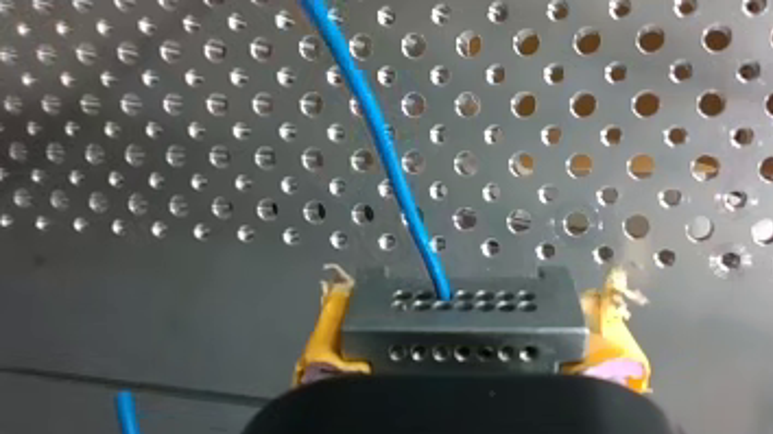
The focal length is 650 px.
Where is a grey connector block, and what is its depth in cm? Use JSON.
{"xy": [509, 328], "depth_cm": 11.4}
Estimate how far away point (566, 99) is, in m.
0.221
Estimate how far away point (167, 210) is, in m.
0.269
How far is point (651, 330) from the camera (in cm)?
22.7
